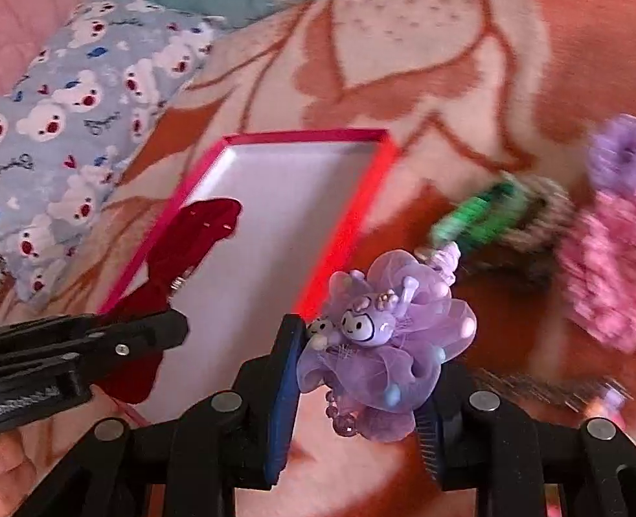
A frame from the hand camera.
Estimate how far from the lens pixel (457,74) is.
34.3 cm.

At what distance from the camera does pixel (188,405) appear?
26.5 cm.

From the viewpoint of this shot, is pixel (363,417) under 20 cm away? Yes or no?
Yes.

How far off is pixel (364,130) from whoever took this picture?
32.4 cm.

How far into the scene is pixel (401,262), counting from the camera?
11.1 cm.

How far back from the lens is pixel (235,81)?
51.6 cm.

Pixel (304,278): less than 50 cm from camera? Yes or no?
Yes.

